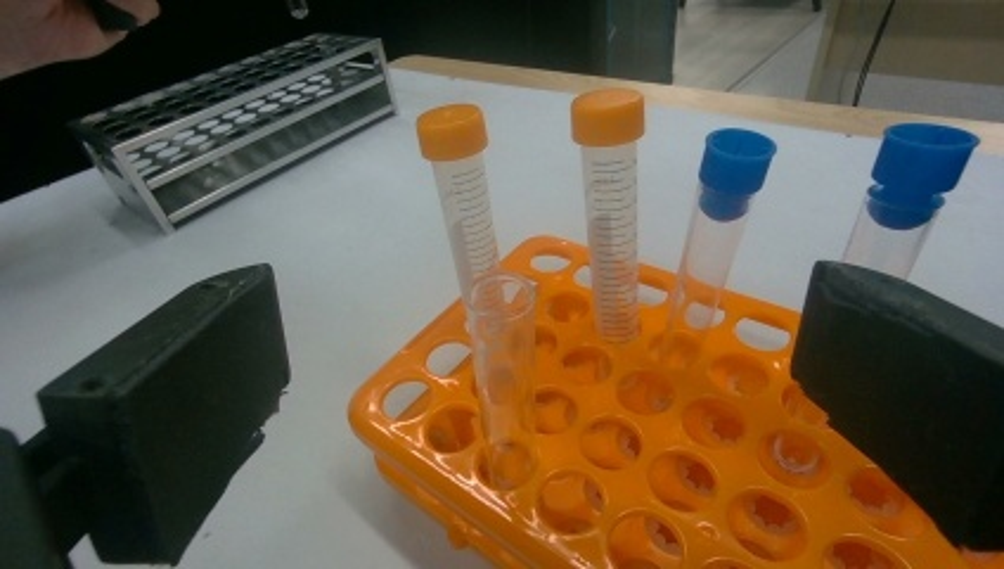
Operator: In pixel coordinates, is x of the blue-capped tube seen at column 924, row 150 minus x of the orange-capped tube seen at column 607, row 112 negative or positive?
Robot: positive
Operator: Horizontally speaking, is the blue-capped tube seen at column 924, row 150 between the blue cap seen at column 739, row 150 and the right edge of the image?
Robot: yes
